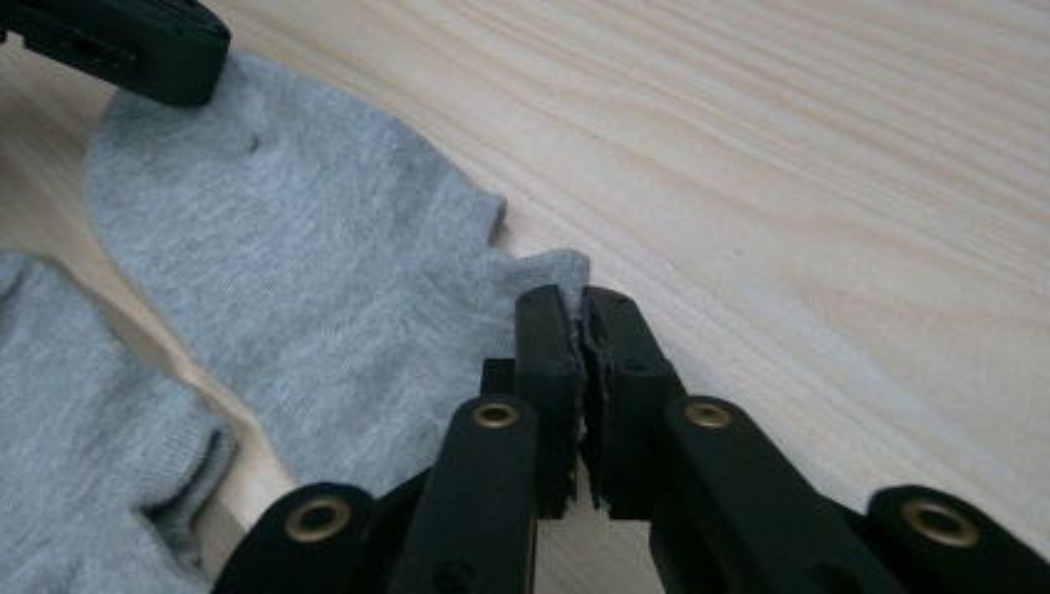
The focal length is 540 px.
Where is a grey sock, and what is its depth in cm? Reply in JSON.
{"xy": [293, 223], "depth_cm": 14.2}
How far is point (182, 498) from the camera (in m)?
0.115
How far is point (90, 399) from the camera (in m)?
0.122
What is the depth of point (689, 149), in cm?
15.0
